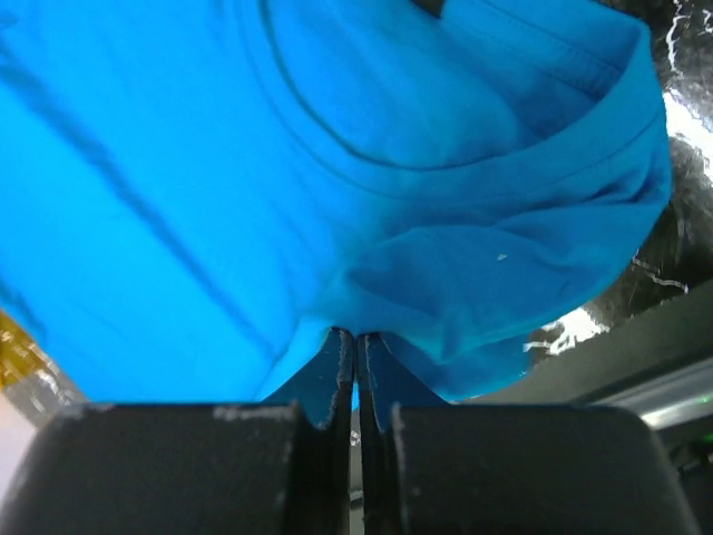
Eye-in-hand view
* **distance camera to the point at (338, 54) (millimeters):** 186
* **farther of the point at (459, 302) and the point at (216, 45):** point at (216, 45)
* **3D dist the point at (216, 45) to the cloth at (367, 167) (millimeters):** 99
